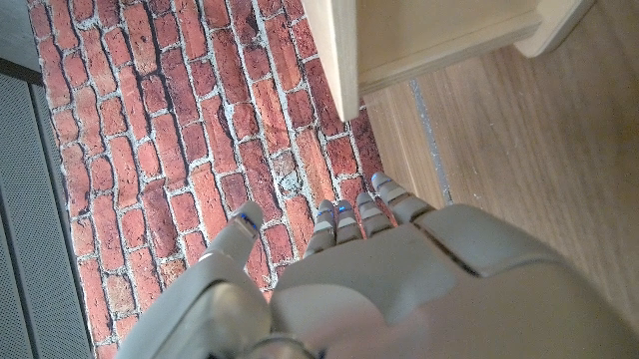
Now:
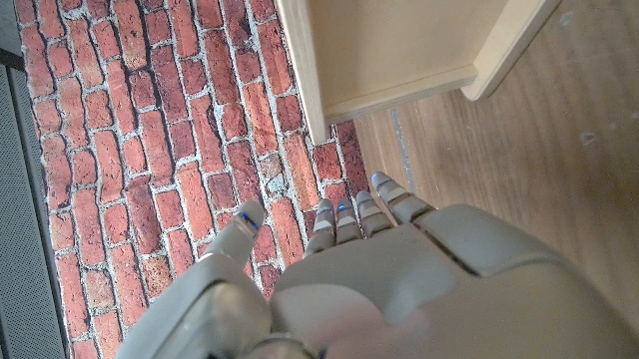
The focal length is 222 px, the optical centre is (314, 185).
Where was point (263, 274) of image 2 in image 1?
[279, 274]
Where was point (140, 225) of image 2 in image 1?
[156, 229]
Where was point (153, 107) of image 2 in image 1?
[165, 110]
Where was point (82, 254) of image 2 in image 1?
[102, 260]
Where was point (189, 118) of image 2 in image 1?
[200, 119]
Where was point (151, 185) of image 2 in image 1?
[165, 189]
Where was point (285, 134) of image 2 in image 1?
[296, 130]
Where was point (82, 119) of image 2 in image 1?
[98, 126]
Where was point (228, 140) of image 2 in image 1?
[239, 139]
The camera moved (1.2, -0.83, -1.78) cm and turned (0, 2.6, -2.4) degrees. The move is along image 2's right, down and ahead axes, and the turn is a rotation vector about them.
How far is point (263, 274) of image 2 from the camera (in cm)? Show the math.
Same point in image 1: (279, 274)
Lens distortion: small, but non-square pixels can throw off triangulation
Estimated depth ≈ 56.5 cm
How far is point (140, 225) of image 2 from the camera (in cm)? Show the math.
Same point in image 1: (156, 229)
Lens distortion: small
Corrected for the turn = (156, 229) rotated by (0, -2.6, 2.4) degrees = (139, 223)
Shift in y = 223 − 225 = -2 px, too small to triangulate
Estimated depth ≈ 55.6 cm
